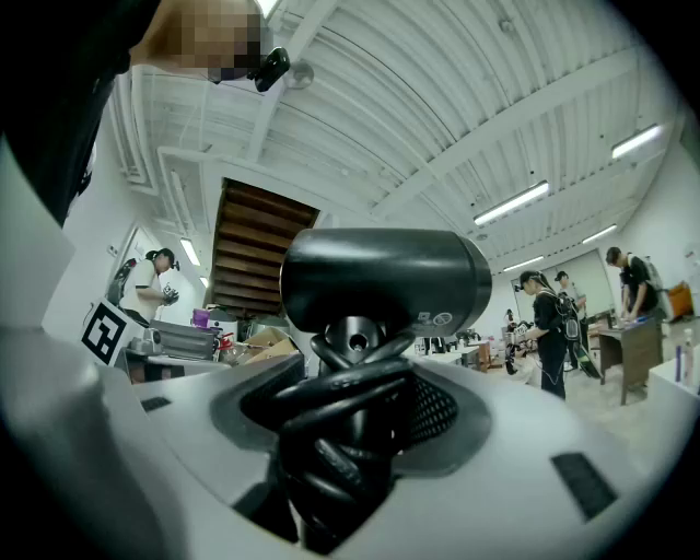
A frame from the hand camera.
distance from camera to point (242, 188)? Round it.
Around 1.6 metres

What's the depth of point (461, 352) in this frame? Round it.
Around 2.2 metres

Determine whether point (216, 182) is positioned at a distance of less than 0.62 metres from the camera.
No

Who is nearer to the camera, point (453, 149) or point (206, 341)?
Point (206, 341)

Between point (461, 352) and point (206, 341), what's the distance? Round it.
Around 3.1 metres

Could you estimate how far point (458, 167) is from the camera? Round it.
Around 1.5 metres

